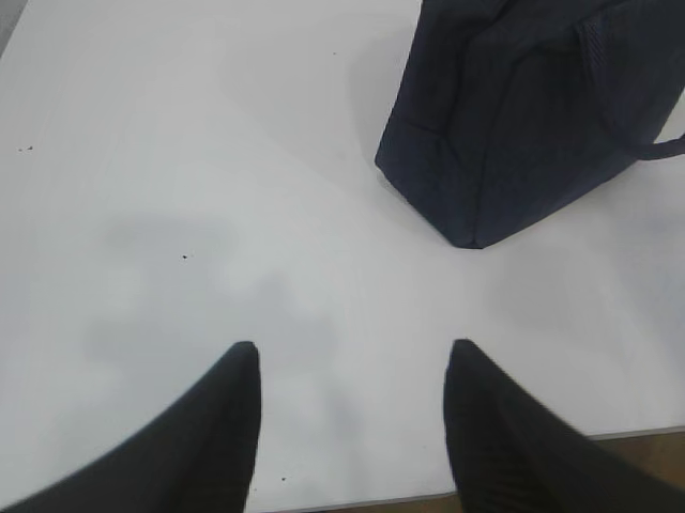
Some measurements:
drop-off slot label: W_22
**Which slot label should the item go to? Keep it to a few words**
slot W_22

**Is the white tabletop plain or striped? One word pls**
plain

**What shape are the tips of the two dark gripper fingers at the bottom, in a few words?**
tapered with rounded ends

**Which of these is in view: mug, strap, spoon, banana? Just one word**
strap

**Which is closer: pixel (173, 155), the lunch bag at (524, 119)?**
lunch bag at (524, 119)

